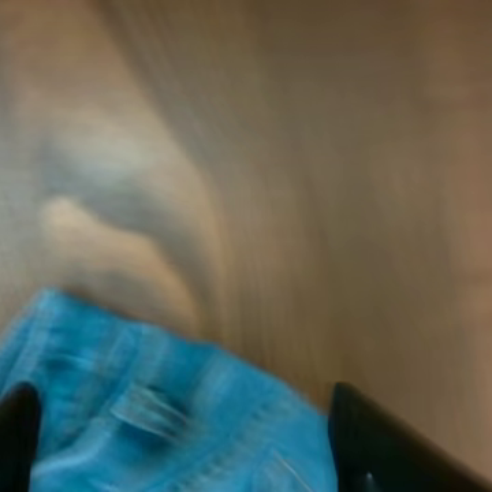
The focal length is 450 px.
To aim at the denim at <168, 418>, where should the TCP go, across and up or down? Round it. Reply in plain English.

It needs 1 centimetre left and 11 centimetres down.

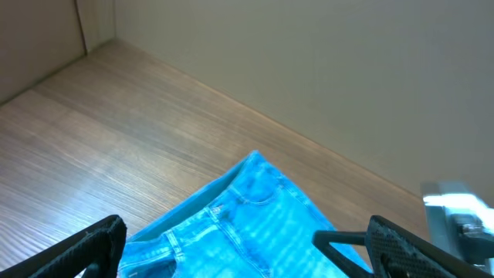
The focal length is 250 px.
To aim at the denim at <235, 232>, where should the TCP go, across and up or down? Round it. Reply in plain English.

It needs 2 centimetres left and 32 centimetres down.

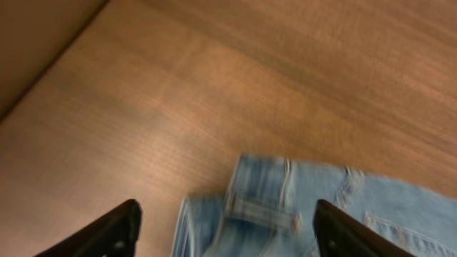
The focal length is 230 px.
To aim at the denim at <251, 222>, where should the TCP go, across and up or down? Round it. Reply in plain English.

It needs 2 centimetres right and 9 centimetres down.

